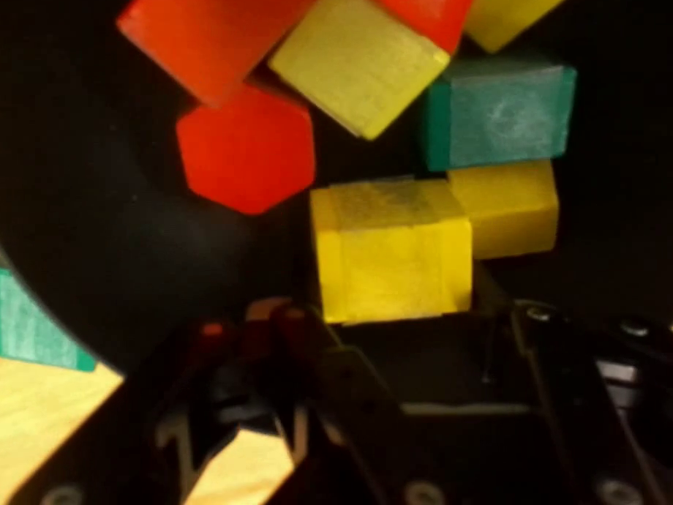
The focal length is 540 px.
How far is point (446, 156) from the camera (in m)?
0.142
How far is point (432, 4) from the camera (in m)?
0.110
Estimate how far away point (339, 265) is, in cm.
13.9
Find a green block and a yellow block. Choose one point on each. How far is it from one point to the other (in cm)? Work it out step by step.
Green block: at (508, 117), depth ≈ 13.8 cm
Yellow block: at (394, 271), depth ≈ 14.0 cm
Gap in the image plane ≈ 4.9 cm
Depth gap = 14.0 - 13.8 = 0.2 cm
Total distance = sqrt(gap in the image plane^2 + depth gap^2) = sqrt(4.9^2 + 0.2^2) = 4.9 cm
